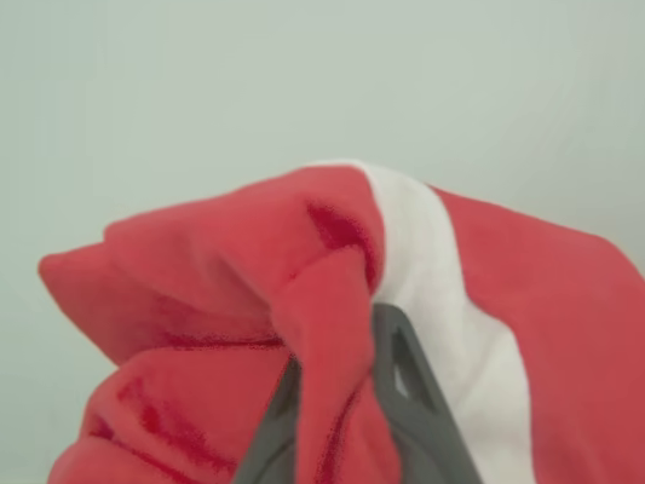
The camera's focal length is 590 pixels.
How far is the spot at (356, 85) from where the picture was taken in centimetres? roughly 38.5 cm
What's the range from the camera to the spot at (310, 134) in centimetres? roughly 40.6 cm
Which sits in front relative to the camera, the spot at (634, 110) or the spot at (16, 180)? the spot at (634, 110)
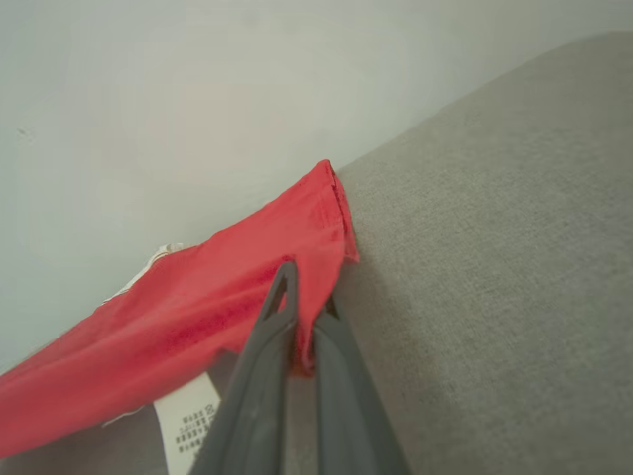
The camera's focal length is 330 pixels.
How far is the spot at (262, 152) from where the picture was taken in centimetres? roughly 50.9 cm
What's the range from the camera to the spot at (602, 90) in centimetres? roughly 23.8 cm
Which sits in front relative to the camera, the spot at (586, 206) or the spot at (611, 45)? the spot at (586, 206)
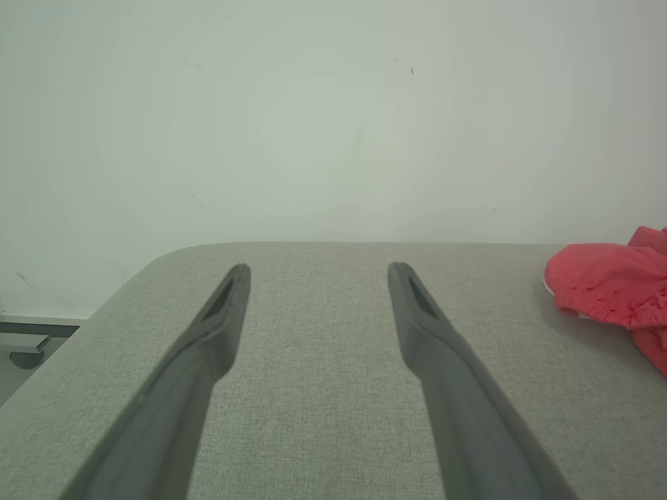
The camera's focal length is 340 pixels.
How far is the spot at (429, 119) from where the picture was taken in centimetres? roughly 61.1 cm
What's the range from the camera to the spot at (276, 67) in centimetres? roughly 58.1 cm
Which sits in front relative to the camera, the spot at (306, 459) or the spot at (644, 351)? the spot at (306, 459)
